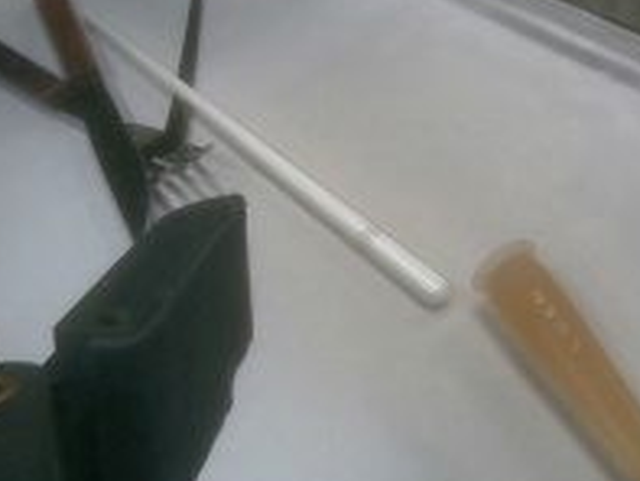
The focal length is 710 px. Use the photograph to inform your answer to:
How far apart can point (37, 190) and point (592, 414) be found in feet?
0.723

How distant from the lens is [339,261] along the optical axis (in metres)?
0.229

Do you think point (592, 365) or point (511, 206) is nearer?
point (592, 365)

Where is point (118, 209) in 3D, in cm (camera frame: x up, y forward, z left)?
(1.2, 27.0, 7.3)

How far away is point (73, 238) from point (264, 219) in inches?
2.85

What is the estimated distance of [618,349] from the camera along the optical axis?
7.35 inches

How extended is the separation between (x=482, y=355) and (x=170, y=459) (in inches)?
5.43

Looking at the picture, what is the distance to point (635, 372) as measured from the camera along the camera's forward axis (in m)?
0.182

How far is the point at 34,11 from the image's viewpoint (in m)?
0.374

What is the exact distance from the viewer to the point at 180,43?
0.327 metres

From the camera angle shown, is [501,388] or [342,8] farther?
[342,8]

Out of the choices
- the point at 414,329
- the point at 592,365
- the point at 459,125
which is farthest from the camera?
the point at 459,125

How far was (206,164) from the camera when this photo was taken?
27.3 centimetres

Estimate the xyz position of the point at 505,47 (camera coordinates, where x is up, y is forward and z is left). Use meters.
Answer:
(0.077, 0.271, -0.074)

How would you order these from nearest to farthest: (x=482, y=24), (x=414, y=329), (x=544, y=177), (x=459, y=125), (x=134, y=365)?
1. (x=134, y=365)
2. (x=414, y=329)
3. (x=544, y=177)
4. (x=459, y=125)
5. (x=482, y=24)

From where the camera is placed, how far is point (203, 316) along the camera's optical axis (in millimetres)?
81

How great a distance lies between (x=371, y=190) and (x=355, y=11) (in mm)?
108

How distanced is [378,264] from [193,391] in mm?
151

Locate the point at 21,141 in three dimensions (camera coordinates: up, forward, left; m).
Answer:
(0.042, 0.310, 0.123)

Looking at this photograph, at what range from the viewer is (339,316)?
21.7cm

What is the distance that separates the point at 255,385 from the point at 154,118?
0.135 m

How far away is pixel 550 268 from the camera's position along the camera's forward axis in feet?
0.683
